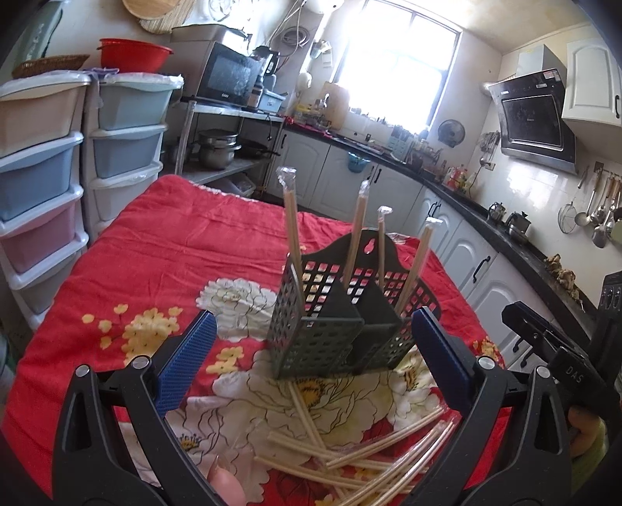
From where the picture was taken, pixel (235, 94) is about 0.933 metres away.
From where the picture was taken, the dark slotted holder at (334, 331) is about 0.203 metres away.
From where the picture was taken, pixel (352, 306) is about 0.223 metres away.
From where the picture was taken, the red flowered cloth at (155, 253) is about 0.315 metres away.
